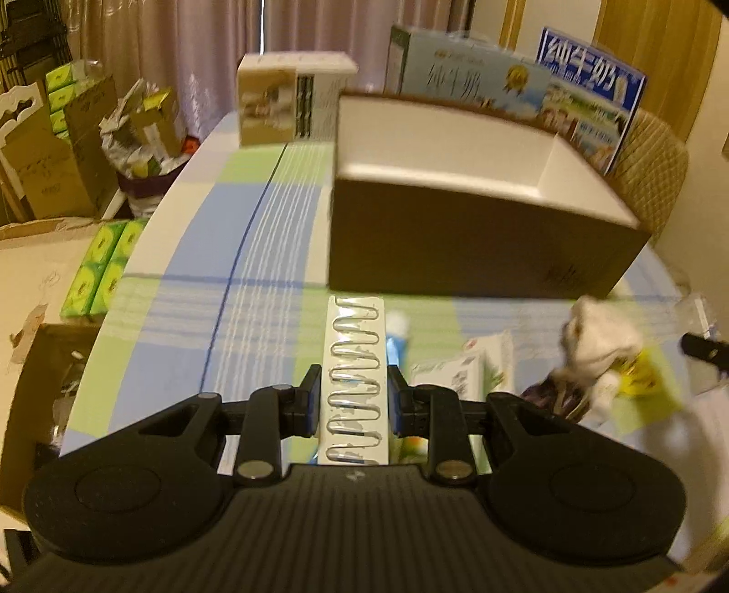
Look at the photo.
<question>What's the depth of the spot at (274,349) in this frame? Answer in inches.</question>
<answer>10.6</answer>
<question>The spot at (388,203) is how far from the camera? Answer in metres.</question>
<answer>0.244</answer>
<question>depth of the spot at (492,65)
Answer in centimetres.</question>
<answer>43.7</answer>
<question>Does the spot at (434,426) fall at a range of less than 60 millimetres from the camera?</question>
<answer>no</answer>
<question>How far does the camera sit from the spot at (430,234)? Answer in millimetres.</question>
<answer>267</answer>
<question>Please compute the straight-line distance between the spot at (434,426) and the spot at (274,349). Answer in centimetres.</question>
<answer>21.1</answer>
